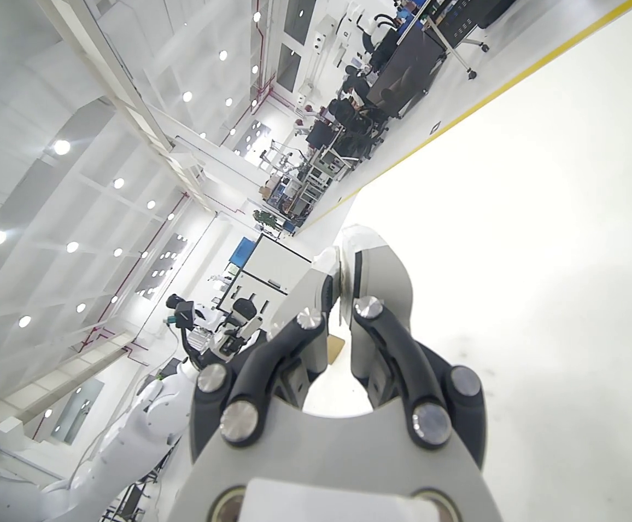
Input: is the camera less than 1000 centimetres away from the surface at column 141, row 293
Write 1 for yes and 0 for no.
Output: 1
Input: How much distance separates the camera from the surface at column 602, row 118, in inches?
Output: about 7.9 inches
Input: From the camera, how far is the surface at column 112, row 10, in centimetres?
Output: about 280.2 centimetres
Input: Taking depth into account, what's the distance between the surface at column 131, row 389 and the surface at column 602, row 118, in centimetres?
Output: about 841.5 centimetres
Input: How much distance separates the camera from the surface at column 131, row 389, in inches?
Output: about 250.0 inches
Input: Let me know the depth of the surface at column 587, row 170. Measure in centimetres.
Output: about 19.7 centimetres
